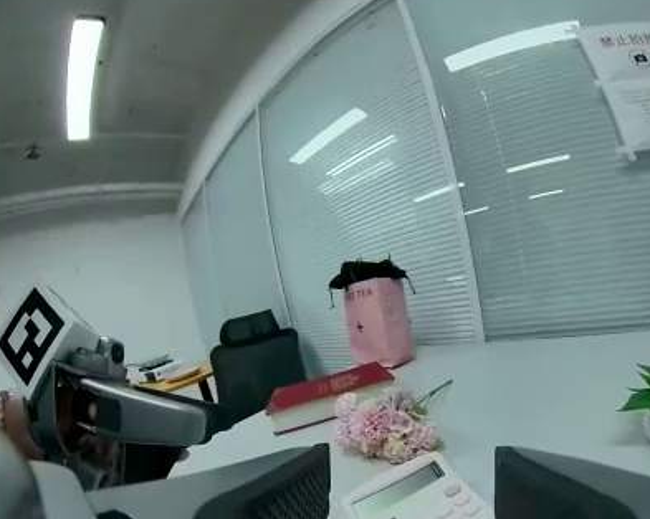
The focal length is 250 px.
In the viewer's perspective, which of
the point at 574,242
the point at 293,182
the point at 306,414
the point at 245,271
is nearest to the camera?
the point at 306,414

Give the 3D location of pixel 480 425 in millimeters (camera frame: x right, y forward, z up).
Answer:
(225, 270, -249)

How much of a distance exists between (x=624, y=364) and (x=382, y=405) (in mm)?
505

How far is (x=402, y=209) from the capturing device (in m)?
0.932

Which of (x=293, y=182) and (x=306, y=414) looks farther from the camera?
(x=293, y=182)

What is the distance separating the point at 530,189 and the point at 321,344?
1.192m

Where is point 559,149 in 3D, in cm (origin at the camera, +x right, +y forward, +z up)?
(64.6, 53.1, 38.2)

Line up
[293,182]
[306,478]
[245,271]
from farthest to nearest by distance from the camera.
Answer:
[245,271] → [293,182] → [306,478]

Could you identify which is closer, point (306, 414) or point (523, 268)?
point (306, 414)

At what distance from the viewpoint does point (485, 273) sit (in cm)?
70.3

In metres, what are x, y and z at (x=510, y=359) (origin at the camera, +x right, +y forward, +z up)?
(0.450, 0.466, -0.235)

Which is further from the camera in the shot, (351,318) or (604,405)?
(351,318)

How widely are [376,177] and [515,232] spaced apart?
586 millimetres

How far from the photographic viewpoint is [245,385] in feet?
4.215

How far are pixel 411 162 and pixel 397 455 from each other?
0.932m

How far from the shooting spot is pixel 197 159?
109.41 inches

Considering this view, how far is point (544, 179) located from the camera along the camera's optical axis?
56.7 centimetres

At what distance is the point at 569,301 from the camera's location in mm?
495

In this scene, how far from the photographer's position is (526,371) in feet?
1.240

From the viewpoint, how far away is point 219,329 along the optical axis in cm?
258.6

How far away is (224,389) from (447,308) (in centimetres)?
123.2

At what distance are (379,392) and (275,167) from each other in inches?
57.74

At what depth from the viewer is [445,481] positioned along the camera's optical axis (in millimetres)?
165
